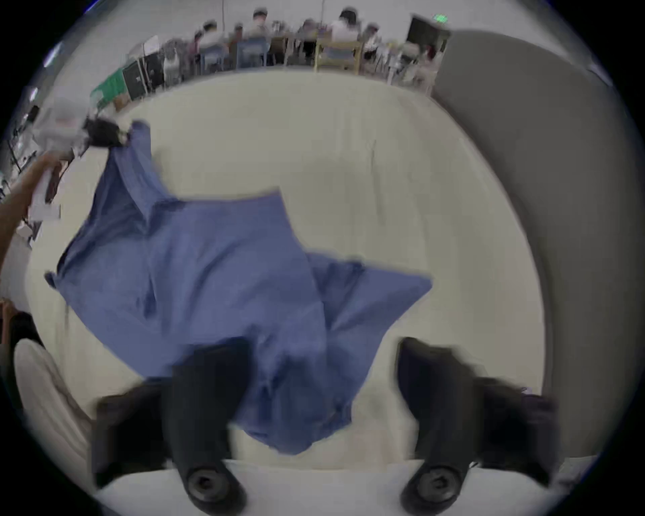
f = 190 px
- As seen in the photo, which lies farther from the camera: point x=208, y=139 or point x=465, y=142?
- Point x=465, y=142
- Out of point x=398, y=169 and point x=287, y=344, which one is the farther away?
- Point x=398, y=169
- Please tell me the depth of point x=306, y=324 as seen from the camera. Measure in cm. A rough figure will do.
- 18 cm
